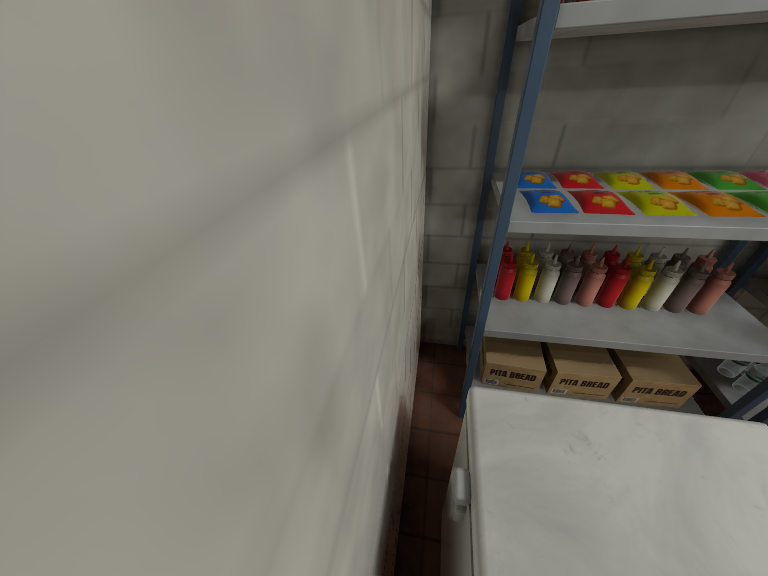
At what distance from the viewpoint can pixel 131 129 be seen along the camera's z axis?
67 mm

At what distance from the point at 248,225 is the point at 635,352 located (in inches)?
63.70

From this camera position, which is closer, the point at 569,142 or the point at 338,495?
the point at 338,495

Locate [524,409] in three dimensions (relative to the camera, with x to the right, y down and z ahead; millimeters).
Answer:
(272, 235, 553)

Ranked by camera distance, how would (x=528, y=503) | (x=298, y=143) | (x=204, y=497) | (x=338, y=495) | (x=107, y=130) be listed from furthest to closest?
(x=528, y=503) → (x=338, y=495) → (x=298, y=143) → (x=204, y=497) → (x=107, y=130)

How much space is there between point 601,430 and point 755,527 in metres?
0.19

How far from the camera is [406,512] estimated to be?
112.2 centimetres

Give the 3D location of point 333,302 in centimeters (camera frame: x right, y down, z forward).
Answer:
(-3.7, 1.1, 20.8)

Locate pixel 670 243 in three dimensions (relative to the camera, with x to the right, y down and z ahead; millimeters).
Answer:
(1173, -182, 1169)

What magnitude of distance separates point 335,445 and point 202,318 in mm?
190

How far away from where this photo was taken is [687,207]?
724 millimetres

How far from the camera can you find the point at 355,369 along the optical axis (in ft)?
0.93

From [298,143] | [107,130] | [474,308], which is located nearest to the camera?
[107,130]

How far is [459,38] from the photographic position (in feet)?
2.97

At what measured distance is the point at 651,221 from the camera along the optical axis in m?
0.73

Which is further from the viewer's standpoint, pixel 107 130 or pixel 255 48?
pixel 255 48

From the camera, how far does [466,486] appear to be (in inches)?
18.87

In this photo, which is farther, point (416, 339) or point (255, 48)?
point (416, 339)

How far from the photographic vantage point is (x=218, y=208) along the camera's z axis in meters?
0.09

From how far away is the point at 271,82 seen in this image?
117mm

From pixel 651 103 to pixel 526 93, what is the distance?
674 millimetres

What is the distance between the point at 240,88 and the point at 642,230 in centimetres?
94.4

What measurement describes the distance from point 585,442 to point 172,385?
0.64 metres
